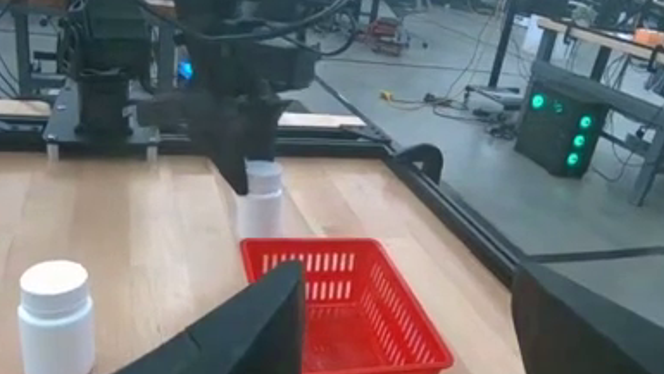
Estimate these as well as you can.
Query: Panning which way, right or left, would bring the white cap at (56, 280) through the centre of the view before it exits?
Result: left
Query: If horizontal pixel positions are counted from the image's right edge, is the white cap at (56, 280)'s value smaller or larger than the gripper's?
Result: larger
